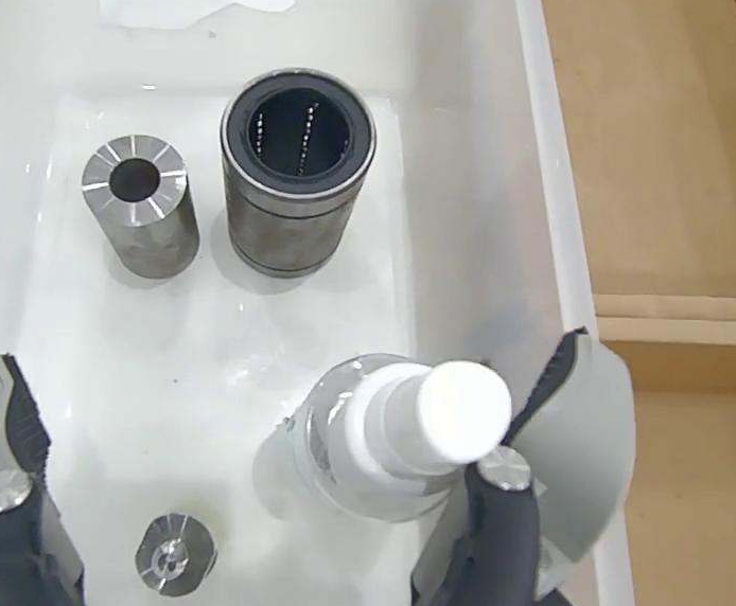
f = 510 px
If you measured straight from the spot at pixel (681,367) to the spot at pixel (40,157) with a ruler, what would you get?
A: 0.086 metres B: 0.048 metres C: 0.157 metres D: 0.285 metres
D

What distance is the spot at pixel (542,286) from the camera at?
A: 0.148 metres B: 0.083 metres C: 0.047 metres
A

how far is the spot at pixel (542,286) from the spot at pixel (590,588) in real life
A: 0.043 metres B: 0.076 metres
B

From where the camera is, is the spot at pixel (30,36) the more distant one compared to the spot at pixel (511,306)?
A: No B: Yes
B

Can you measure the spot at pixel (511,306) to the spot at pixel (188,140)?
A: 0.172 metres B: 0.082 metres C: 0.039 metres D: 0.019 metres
A

